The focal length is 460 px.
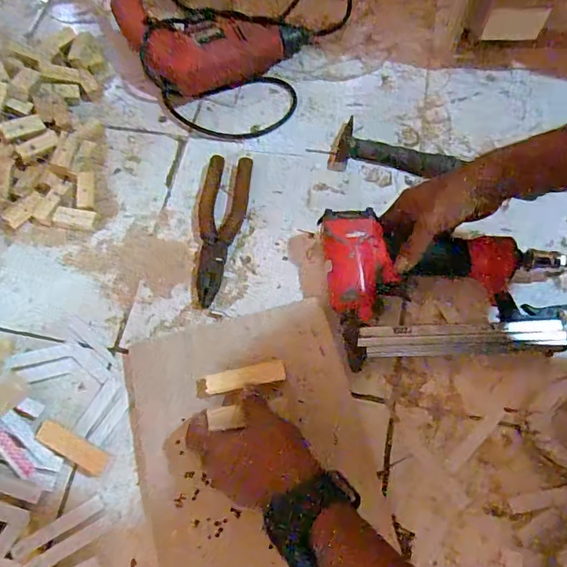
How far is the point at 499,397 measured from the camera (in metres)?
0.463

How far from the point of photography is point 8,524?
407 millimetres

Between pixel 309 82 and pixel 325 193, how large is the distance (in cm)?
18.4

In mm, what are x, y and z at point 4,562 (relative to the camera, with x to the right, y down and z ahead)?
(-238, 238, 389)

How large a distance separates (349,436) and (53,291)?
0.370m

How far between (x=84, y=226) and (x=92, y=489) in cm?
29.8

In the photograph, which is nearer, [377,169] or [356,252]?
[356,252]

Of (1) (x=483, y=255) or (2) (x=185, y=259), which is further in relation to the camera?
(2) (x=185, y=259)

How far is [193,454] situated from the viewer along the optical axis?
0.437m

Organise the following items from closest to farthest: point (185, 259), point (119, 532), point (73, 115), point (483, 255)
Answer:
point (119, 532), point (483, 255), point (185, 259), point (73, 115)

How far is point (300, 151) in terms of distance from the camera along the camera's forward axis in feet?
1.976

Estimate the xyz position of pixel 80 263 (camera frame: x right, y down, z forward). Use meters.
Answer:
(-0.241, -0.023, 0.548)

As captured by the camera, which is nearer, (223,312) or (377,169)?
(223,312)

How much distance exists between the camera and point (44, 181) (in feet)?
1.880

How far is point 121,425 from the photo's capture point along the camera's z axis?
47.3 centimetres

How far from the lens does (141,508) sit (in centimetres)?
44.6

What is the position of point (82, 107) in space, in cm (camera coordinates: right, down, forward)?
(-27.1, -23.8, 62.5)

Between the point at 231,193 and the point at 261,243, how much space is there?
0.084 m

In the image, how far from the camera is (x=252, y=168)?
0.594 metres

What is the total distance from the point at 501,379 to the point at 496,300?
80mm

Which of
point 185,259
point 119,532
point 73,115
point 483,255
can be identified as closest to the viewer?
point 119,532

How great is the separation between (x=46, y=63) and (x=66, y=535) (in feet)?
1.872

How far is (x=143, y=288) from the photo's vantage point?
0.533m
